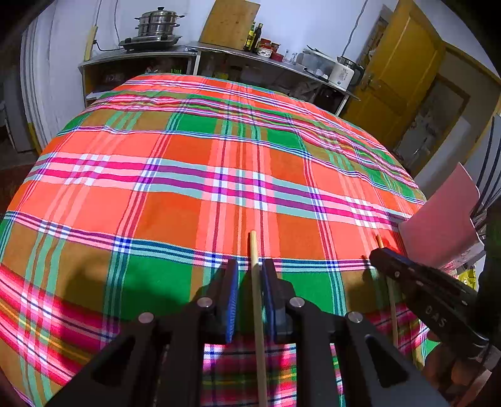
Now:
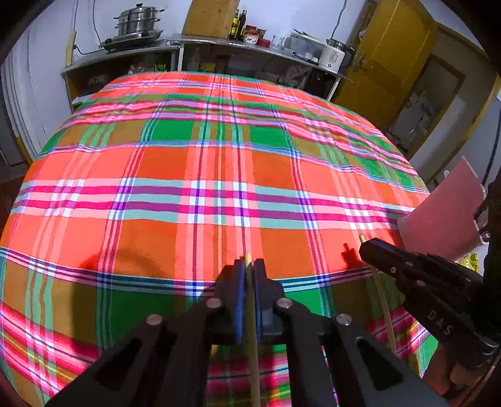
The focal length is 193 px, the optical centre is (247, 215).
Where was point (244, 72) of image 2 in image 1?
[256, 84]
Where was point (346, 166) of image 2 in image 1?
[352, 172]
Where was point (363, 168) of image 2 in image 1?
[367, 175]
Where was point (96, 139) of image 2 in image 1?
[122, 123]
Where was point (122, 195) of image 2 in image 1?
[148, 171]
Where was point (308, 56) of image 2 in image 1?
[319, 73]
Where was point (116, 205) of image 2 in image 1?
[142, 179]
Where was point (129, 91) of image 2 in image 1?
[152, 87]
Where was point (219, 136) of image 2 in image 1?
[240, 133]
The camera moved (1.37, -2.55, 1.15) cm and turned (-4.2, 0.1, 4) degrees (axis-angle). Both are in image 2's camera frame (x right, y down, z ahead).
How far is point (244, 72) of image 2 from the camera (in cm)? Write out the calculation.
Same point in image 1: (256, 84)
Lens distortion: too large to triangulate
Estimated depth ≈ 110.8 cm
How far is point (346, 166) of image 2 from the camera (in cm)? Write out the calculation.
Same point in image 1: (352, 172)
Lens distortion: too large to triangulate
Estimated depth ≈ 23.2 cm
